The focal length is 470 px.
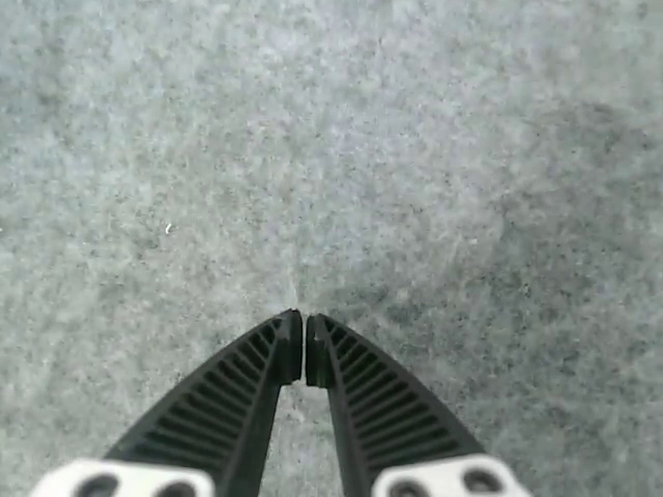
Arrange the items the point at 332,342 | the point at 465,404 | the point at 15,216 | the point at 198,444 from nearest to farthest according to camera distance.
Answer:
the point at 198,444, the point at 332,342, the point at 465,404, the point at 15,216

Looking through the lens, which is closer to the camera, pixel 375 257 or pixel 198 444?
pixel 198 444

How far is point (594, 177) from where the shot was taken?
147 millimetres

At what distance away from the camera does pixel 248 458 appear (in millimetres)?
83

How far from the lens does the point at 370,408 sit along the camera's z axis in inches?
3.63

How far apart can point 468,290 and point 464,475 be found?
0.076m

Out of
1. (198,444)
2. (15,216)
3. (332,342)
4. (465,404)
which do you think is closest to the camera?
(198,444)

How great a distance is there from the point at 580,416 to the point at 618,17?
13.3cm

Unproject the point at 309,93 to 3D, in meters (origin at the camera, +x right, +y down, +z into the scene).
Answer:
(-0.011, -0.053, 0.159)

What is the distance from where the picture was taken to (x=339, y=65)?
161mm

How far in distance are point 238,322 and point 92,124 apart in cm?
8.6

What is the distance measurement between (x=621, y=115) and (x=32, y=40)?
0.678 ft

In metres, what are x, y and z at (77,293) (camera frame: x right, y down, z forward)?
(-0.084, 0.014, 0.148)

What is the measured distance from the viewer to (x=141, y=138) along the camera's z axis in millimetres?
159

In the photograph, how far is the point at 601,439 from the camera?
130 millimetres

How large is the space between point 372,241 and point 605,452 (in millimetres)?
88

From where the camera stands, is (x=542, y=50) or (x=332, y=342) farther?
(x=542, y=50)

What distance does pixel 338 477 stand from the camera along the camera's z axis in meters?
0.133

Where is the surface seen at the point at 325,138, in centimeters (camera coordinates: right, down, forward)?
(-0.5, -3.7, 15.5)

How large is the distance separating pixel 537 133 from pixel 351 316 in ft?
0.276

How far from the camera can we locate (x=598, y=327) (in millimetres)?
137

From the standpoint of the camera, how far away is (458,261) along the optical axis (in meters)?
0.143

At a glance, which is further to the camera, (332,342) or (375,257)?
(375,257)
